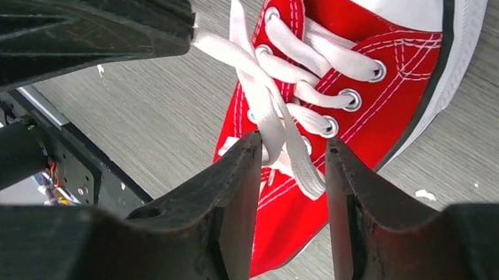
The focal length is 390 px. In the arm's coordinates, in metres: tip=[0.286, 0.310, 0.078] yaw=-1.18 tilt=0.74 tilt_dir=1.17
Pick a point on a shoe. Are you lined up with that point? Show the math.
Shoe: at (350, 62)
Spot straight below the gripper: (291, 140)
Offset right in the image: about 0.014 m
Offset up in the image: about 0.030 m
Image right, in the arm's axes = (cos(yaw), sin(yaw)) = (cos(-1.18), sin(-1.18)) = (0.381, -0.925)
Image up, in the arm's axes = (-sin(yaw), cos(yaw)) = (0.925, 0.381)
Move = offset right * image right + offset up * image up = 0.014 * (0.381, -0.925) + 0.030 * (0.925, 0.381) = (0.033, -0.002) m
Goal = tip + move = (0.286, 0.310) + (0.033, -0.002) = (0.319, 0.308) m
Length of the move = sqrt(0.033^2 + (-0.002)^2) = 0.033 m
Lined up (within 0.02 m)? 0.033 >= 0.02, so no
